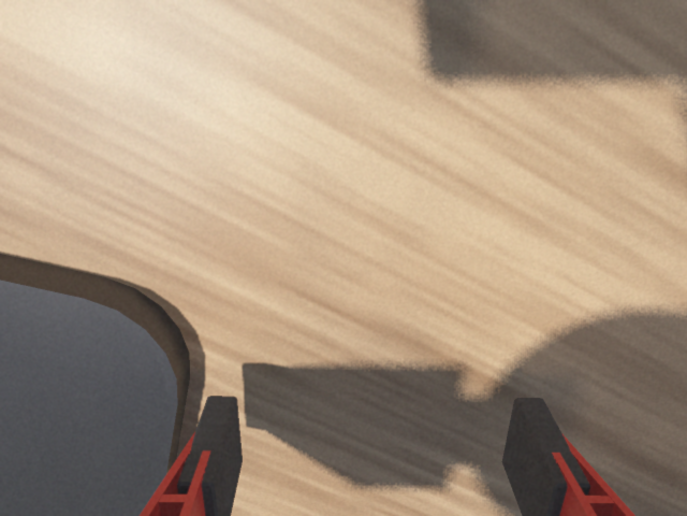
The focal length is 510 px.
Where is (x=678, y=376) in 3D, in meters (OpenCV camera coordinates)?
(0.086, 0.031, 0.132)

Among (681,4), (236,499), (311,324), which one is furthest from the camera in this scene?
(236,499)

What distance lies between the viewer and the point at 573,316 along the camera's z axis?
12.5cm

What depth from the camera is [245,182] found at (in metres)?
0.112

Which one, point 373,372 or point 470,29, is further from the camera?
point 373,372

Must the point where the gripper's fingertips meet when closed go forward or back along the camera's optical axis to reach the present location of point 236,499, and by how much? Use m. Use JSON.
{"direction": "forward", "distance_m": 0.027}

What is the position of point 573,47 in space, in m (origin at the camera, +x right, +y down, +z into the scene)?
(0.046, -0.041, 0.101)

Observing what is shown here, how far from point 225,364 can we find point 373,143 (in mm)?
67

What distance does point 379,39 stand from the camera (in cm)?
10.1

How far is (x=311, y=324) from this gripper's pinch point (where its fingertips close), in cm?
2.9

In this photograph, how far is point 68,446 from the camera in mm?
138

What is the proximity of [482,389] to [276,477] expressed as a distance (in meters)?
0.063

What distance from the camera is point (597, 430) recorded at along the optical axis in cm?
13.9

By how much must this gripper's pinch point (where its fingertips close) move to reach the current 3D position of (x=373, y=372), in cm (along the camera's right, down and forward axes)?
(0.0, -1.2, 0.9)

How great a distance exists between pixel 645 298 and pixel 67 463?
15.7 centimetres

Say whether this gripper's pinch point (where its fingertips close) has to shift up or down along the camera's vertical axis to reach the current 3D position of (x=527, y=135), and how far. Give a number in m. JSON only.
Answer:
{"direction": "up", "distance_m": 0.067}

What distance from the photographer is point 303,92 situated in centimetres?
10.5

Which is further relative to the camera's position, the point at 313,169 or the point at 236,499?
the point at 236,499

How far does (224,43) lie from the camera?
0.101 meters

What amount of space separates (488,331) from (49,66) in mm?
113

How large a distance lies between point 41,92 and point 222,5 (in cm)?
4.2

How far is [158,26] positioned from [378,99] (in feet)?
0.149

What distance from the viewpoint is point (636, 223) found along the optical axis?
116 millimetres

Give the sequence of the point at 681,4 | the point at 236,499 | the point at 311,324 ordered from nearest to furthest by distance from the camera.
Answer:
the point at 681,4, the point at 311,324, the point at 236,499

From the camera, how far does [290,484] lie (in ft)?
0.483

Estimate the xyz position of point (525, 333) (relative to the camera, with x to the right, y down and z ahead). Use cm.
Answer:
(4.5, 1.9, 12.7)
